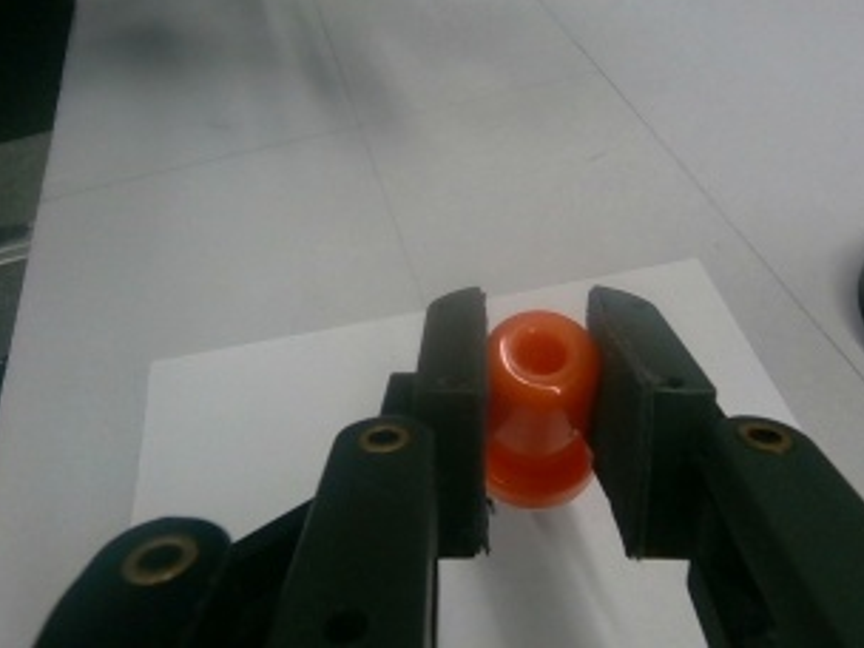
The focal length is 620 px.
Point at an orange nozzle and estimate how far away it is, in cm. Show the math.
Position in the image: (544, 359)
Opposite edges: (539, 507), (545, 314)
Size in pixels = sqrt((545 - 539)**2 + (507 - 314)**2) = 193 px
Physical size ~ 3.0 cm
Depth = focal length * physical size / size in pixels = 620 * 3.0 / 193 = 9.6 cm
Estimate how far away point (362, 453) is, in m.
0.07
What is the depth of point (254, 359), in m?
0.16
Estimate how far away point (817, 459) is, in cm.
6.5
